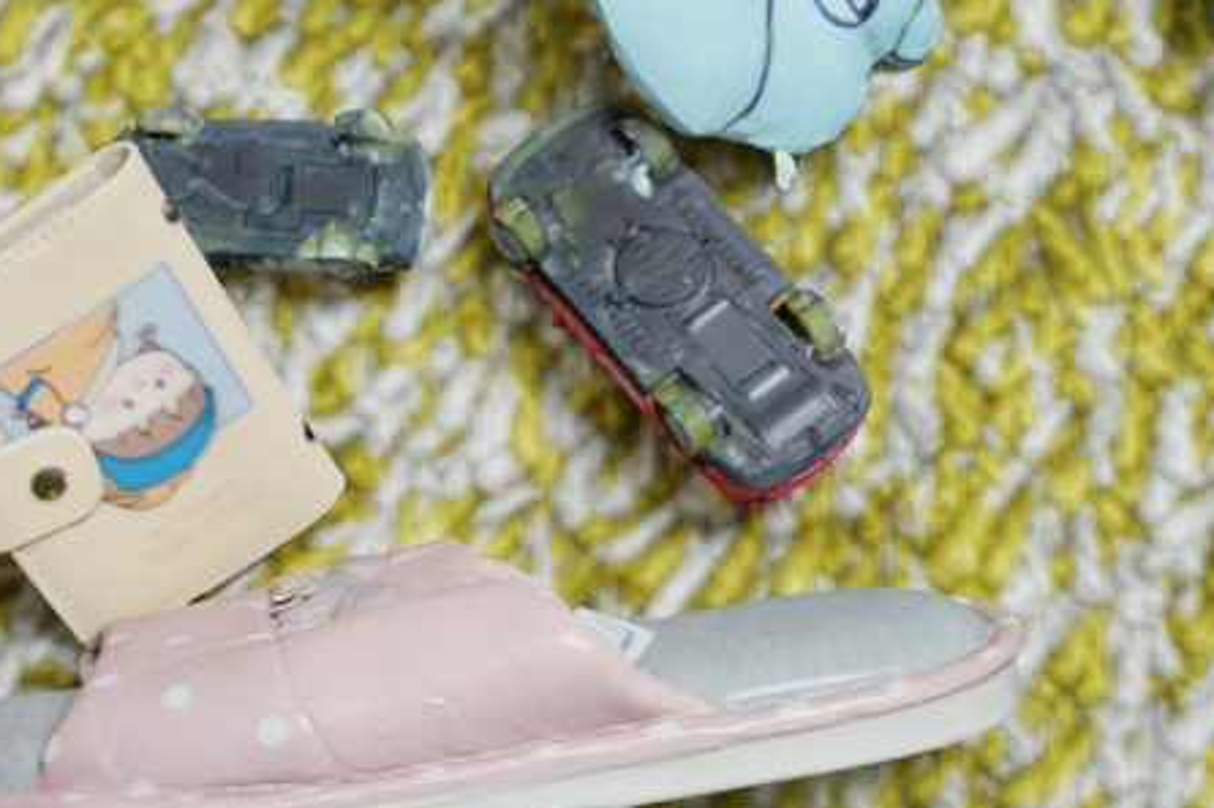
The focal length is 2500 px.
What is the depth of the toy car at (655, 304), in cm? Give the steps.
Opposite edges: (532, 136), (830, 464)
Real size ≈ 11.4 cm
Size in pixels = √((830 - 532)² + (464 - 136)²) = 443 px
Distance from the camera = focal length · real size / size in pixels = 2500 · 11.4 / 443 = 64.3 cm
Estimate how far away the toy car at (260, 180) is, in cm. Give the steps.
Opposite edges: (146, 160), (431, 166)
Real size ≈ 7.6 cm
Size in pixels = √((431 - 146)² + (166 - 160)²) = 285 px
Distance from the camera = focal length · real size / size in pixels = 2500 · 7.6 / 285 = 66.7 cm
